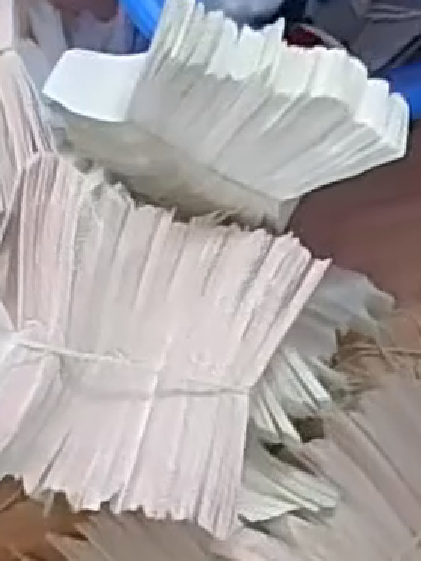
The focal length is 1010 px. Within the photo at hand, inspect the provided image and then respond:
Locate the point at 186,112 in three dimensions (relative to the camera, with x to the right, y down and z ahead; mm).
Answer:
(-10, -71, 424)

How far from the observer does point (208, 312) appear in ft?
1.514

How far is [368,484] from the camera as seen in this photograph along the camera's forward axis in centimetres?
55.0

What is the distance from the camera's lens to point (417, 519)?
551 mm

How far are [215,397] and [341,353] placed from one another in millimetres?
181

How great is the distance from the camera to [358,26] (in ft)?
2.016

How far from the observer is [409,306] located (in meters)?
0.620

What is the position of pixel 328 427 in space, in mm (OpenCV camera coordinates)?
(65, 81, 567)

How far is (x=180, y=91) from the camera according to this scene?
0.414 m

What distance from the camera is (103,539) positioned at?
560mm

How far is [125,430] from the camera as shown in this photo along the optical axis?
1.483 feet

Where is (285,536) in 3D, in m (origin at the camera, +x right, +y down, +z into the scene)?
(0.038, 0.129, 0.517)

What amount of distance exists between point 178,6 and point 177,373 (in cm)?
16.0

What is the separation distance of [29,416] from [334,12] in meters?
0.332

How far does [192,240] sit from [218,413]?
81 mm

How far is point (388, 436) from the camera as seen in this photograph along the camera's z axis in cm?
56.7

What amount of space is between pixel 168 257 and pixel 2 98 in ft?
0.344

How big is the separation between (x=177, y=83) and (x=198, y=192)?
0.082m
